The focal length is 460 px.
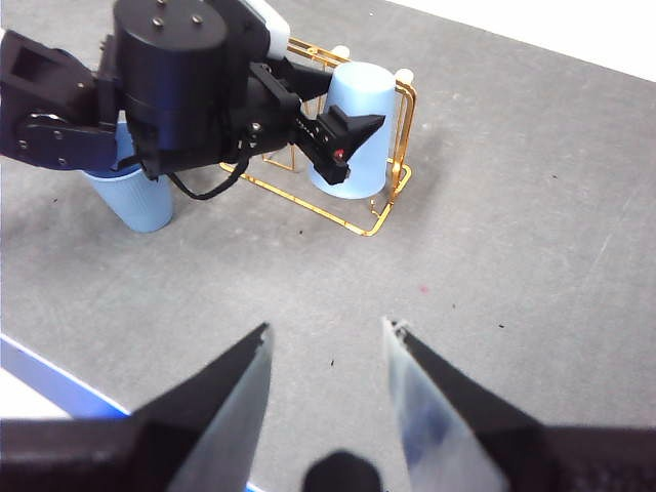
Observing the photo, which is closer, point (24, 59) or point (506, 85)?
point (24, 59)

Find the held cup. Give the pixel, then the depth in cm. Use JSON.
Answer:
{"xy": [362, 93], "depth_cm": 35.4}

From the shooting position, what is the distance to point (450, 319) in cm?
49.6

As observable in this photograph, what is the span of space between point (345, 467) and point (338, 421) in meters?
0.041

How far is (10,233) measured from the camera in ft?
1.737

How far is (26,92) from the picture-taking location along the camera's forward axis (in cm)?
27.3

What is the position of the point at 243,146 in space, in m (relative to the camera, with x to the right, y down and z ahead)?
(-0.066, -0.070, 0.327)

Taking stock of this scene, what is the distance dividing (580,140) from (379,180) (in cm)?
36.4

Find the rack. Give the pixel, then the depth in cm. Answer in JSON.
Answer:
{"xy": [395, 179], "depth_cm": 54.7}

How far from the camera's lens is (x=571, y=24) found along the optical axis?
2.376 feet

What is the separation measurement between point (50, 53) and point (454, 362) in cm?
42.4

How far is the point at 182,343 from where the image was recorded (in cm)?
46.9

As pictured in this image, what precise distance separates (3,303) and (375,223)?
0.411 m

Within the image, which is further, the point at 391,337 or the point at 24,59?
the point at 24,59

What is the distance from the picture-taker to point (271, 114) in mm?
324

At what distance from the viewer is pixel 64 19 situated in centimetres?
75.0

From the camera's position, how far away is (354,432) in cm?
43.1

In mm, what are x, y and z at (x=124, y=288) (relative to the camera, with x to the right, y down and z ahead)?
(-228, 48, 500)

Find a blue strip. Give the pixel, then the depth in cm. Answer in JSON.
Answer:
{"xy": [50, 380], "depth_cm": 44.6}

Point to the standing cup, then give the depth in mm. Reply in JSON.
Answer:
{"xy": [137, 201], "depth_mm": 486}

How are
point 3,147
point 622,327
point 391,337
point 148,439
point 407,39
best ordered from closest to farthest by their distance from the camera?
point 148,439 < point 391,337 < point 3,147 < point 622,327 < point 407,39
